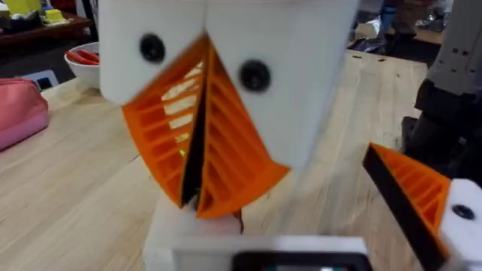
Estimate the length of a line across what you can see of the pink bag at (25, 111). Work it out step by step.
Real size ≈ 10.2 cm
Endpoints: (25, 78), (25, 138)
Size in the image = 138 - 78 = 60 px
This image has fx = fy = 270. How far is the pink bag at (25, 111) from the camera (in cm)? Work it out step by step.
Distance from the camera = focal length * real size / size in the image = 270 * 10.2 / 60 = 45.9 cm
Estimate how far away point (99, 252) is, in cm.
29.8
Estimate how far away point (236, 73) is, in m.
0.102
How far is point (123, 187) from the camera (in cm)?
37.3
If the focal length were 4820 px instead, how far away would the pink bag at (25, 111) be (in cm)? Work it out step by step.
Distance from the camera = focal length * real size / size in the image = 4820 * 10.2 / 60 = 819.4 cm
